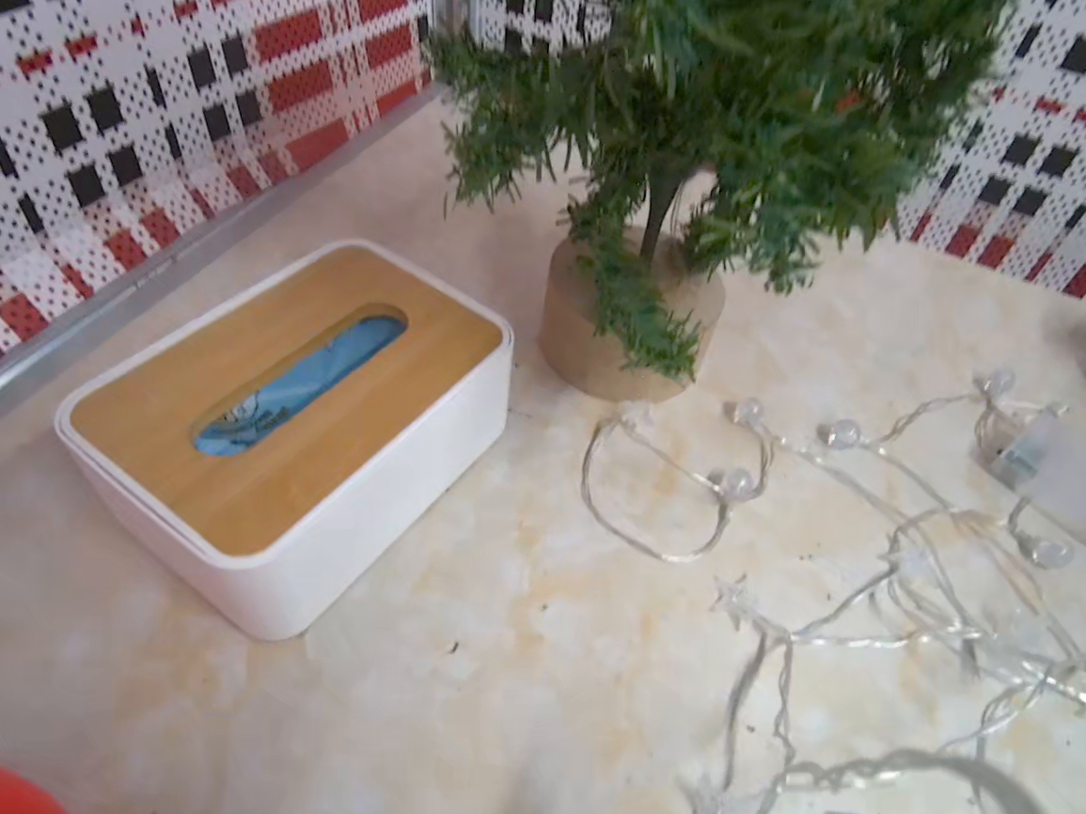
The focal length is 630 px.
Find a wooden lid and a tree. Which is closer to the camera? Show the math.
Wooden lid: at (243, 498), depth ≈ 24.9 cm
Tree: at (788, 64), depth ≈ 21.8 cm
Depths: 21.8 < 24.9
Answer: tree
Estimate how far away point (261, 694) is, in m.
0.264
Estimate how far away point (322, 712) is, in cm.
26.3
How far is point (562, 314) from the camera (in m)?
0.369
